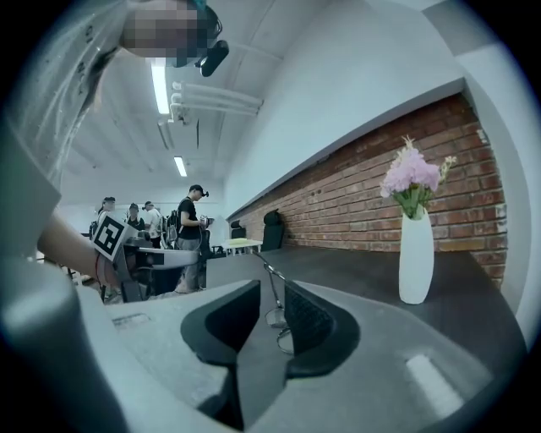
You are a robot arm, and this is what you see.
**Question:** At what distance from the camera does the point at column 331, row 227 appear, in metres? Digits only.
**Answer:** 0.88

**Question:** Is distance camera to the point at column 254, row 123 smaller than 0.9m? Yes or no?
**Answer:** No.

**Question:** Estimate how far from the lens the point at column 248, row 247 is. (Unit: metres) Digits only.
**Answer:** 1.81

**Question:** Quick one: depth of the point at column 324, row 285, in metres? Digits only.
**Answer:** 0.35

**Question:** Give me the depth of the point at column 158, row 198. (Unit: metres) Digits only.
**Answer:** 3.77

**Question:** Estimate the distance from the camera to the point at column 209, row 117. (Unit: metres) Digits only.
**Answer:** 2.11

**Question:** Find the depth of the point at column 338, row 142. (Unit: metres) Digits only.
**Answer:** 0.68

